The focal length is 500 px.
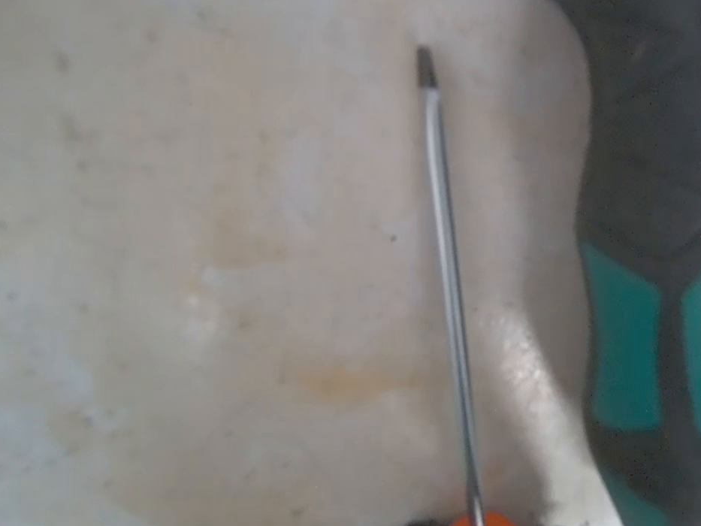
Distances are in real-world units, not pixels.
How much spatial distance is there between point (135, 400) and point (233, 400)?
0.043 ft

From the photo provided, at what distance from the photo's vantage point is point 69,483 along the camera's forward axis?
0.290ft

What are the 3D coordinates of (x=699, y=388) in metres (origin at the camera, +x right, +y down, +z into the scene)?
(0.040, 0.014, 0.051)

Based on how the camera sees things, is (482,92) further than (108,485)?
No

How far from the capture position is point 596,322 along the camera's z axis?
5.9 cm

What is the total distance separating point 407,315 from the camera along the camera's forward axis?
77mm

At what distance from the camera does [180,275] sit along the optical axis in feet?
0.25

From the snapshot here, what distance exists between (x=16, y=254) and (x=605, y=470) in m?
0.08

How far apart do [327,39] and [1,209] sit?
0.143ft

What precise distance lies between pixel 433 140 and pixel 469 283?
21 millimetres

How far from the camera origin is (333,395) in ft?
0.27

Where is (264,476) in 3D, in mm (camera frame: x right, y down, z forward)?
(-12, 32, 88)

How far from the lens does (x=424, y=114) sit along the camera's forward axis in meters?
0.07

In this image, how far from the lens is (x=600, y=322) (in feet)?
0.19

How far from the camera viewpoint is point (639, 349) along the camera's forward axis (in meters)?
0.05

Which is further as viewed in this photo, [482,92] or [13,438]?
[13,438]

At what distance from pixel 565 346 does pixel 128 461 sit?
0.07 meters

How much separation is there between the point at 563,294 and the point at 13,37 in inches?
2.96

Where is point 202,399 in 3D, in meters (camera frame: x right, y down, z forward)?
(-0.020, 0.019, 0.083)

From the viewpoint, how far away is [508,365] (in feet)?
0.26
